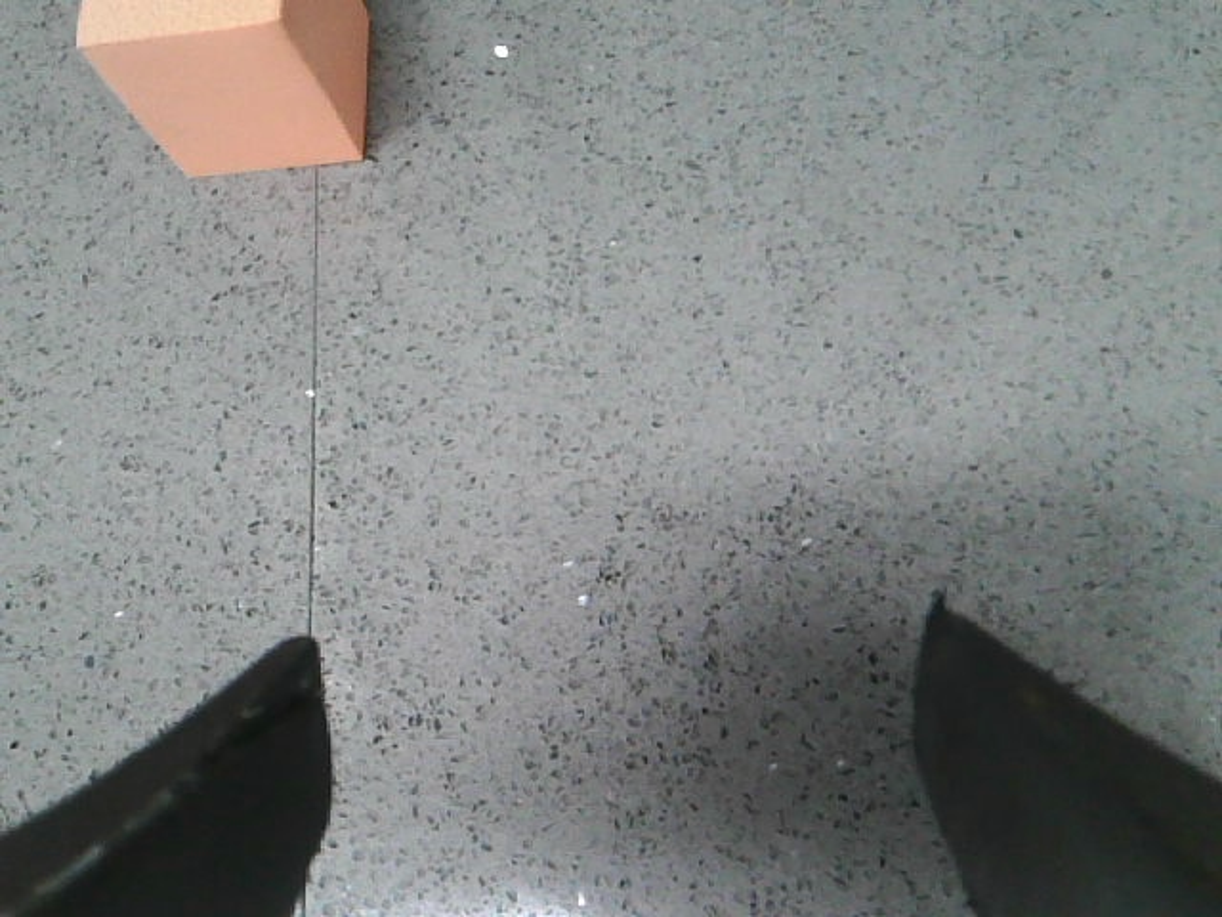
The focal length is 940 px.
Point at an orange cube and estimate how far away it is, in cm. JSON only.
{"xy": [235, 77], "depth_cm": 27.3}
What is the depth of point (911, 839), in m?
0.23
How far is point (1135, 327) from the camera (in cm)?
27.0
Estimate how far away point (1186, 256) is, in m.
0.28
